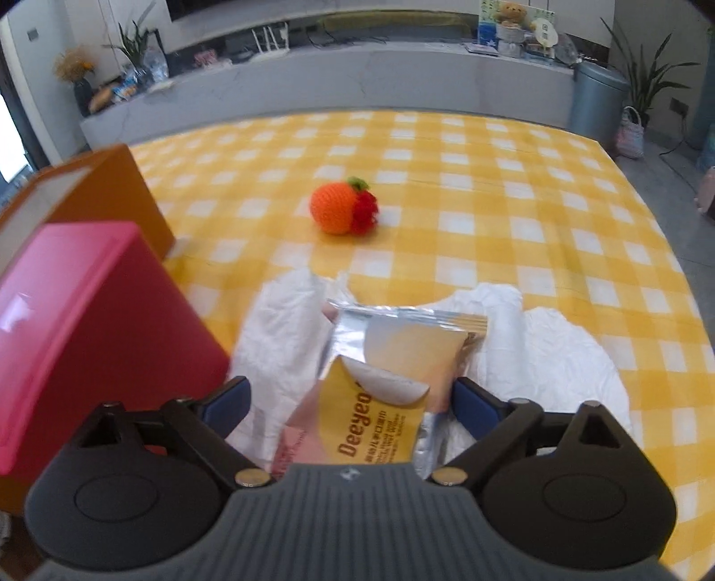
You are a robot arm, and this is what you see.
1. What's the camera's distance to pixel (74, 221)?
16.4 centimeters.
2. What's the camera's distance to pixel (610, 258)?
21.5 centimeters.
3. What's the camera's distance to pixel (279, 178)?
31.5 centimeters.
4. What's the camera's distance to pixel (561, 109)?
112.3 centimeters.
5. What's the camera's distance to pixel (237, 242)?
26.4 centimeters.
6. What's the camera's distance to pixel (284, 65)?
126.2 centimeters.
